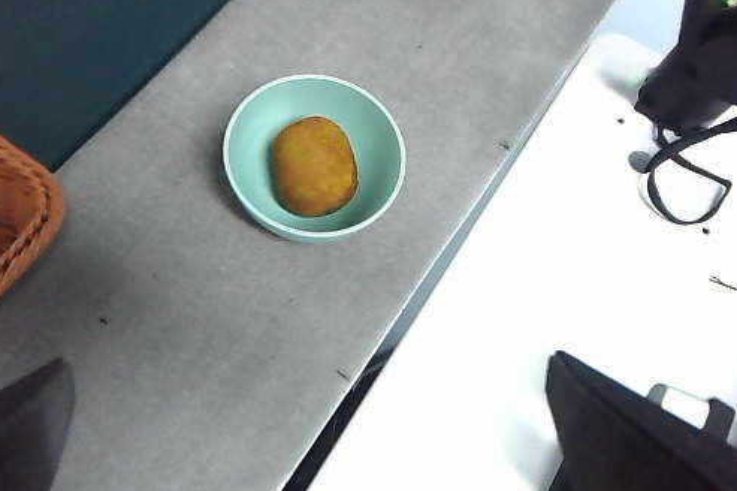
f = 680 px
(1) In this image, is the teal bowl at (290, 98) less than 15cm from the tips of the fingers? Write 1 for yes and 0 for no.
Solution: 0
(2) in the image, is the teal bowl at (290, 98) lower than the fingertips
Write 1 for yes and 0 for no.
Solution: 0
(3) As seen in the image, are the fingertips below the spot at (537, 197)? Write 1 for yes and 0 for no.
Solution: 1
